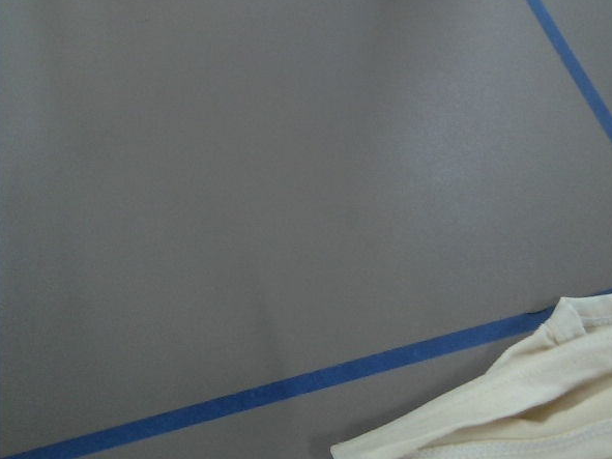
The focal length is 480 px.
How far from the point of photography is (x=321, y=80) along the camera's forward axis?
0.335m

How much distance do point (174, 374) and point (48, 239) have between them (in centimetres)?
12.1

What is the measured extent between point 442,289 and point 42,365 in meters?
0.230

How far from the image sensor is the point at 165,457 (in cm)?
25.0

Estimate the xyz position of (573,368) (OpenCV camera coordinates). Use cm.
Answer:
(13.8, 7.2, 24.7)

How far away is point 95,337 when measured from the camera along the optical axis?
0.276 m

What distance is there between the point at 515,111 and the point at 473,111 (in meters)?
0.027

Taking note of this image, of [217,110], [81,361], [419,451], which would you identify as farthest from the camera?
[217,110]

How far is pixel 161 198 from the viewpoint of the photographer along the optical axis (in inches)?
12.14

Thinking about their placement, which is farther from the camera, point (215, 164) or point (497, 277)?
point (215, 164)

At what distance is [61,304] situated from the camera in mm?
286

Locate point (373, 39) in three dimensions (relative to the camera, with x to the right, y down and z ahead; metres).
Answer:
(0.048, -0.136, 0.345)

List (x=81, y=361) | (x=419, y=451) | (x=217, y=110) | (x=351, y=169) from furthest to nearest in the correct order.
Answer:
(x=217, y=110) → (x=351, y=169) → (x=81, y=361) → (x=419, y=451)

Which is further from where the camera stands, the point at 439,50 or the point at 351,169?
the point at 439,50

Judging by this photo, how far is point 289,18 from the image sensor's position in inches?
14.11

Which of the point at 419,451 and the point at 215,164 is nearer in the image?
the point at 419,451

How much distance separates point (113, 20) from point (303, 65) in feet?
0.505

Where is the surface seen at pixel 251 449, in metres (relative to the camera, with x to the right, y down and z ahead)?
(-0.028, 0.113, 0.249)

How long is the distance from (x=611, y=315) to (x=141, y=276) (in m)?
0.265

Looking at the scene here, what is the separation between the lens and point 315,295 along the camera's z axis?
0.277m

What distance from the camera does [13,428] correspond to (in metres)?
0.260

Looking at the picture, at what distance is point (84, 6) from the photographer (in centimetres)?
37.5

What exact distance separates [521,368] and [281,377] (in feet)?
0.414
